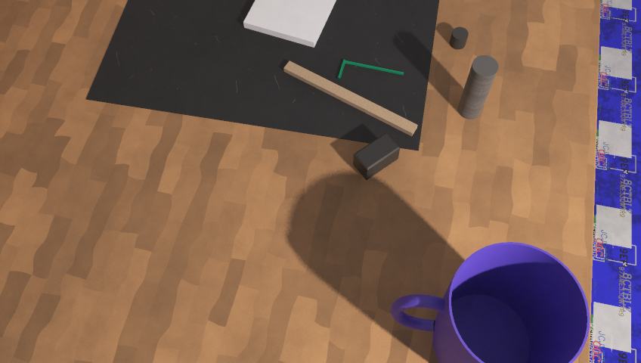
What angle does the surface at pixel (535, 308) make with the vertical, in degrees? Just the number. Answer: 4
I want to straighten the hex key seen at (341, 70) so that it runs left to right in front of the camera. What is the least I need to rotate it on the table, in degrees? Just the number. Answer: 15
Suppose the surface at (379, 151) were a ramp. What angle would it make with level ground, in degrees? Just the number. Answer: 0
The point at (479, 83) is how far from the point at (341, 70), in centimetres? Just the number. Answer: 16
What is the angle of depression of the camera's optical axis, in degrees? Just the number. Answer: 64
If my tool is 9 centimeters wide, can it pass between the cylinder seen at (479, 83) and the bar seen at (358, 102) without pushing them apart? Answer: No
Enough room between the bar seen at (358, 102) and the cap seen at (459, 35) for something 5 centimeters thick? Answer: Yes
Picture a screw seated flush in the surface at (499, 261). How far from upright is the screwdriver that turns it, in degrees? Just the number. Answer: 88
